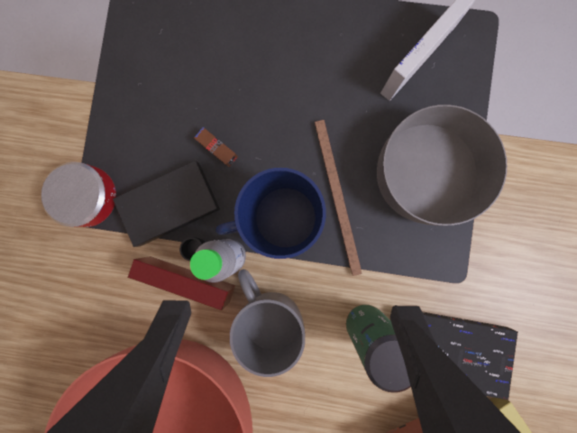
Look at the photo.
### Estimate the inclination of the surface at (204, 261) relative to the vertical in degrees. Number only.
90

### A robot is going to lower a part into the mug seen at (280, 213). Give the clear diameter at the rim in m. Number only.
0.085

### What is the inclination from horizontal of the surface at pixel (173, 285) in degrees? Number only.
0

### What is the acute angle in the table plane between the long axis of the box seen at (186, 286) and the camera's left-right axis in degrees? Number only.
18

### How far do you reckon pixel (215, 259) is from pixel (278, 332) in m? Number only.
0.160

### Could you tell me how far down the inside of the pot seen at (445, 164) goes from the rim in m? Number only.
0.055

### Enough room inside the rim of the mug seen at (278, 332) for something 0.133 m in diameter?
no

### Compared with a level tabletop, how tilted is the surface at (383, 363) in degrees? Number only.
0

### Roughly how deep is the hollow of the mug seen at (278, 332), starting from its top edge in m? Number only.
0.064

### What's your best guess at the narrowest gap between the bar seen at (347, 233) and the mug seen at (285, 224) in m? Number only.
0.025

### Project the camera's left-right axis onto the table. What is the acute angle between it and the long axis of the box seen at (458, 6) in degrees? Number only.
48

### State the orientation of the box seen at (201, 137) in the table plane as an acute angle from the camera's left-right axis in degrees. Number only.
40

